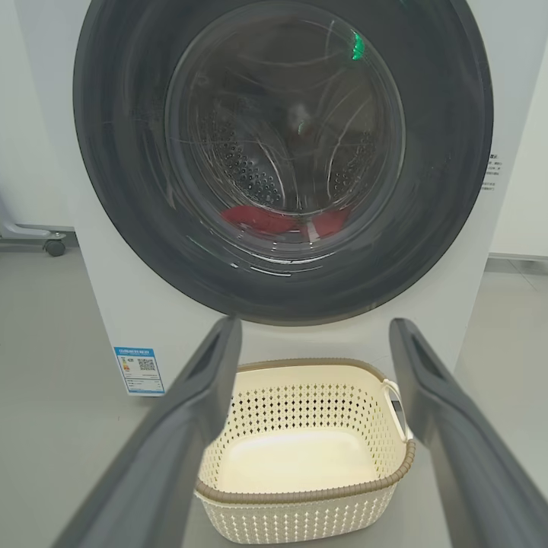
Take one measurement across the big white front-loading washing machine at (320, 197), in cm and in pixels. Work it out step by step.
Actual span ≈ 58.6 cm
Edge pixels: (68, 197), (502, 197)
Span in the image = 502 − 68 = 434 px
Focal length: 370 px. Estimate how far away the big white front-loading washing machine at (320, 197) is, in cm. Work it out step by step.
Distance = focal length × actual span / span in the image = 370 × 58.6 / 434 = 50.0 cm
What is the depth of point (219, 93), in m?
0.47
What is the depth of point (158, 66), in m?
0.42
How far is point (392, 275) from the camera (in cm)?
51.2
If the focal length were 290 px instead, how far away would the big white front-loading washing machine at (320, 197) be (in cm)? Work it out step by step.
Distance = focal length × actual span / span in the image = 290 × 58.6 / 434 = 39.2 cm
